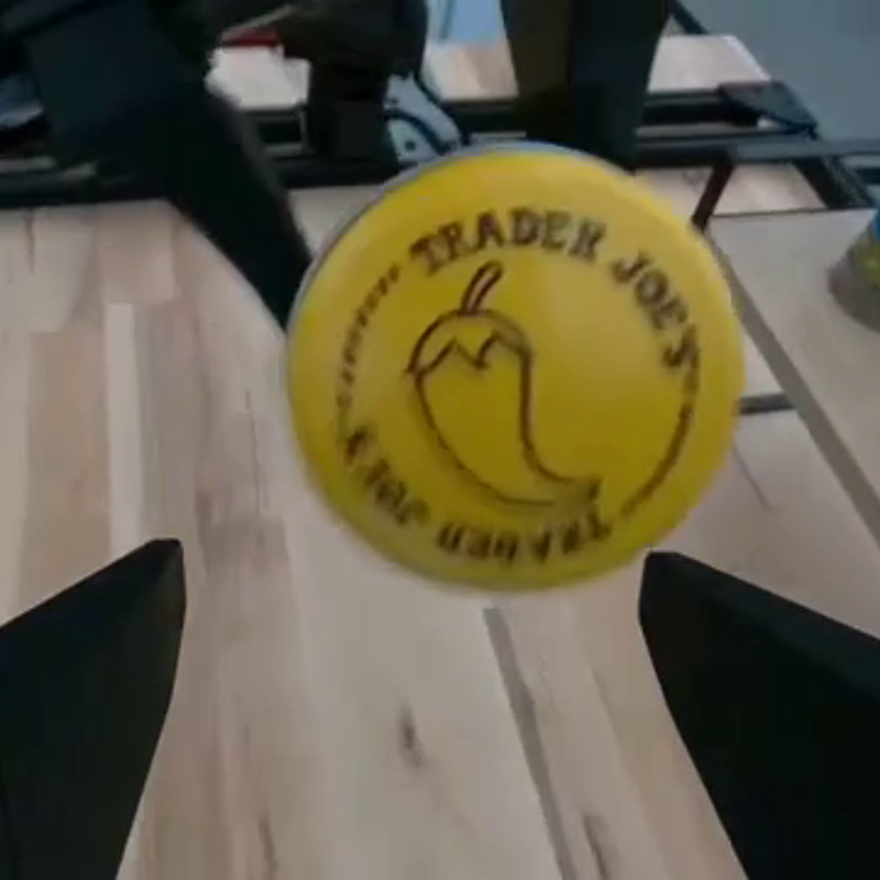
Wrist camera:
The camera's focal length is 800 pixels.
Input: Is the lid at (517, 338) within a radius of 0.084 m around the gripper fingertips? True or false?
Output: true
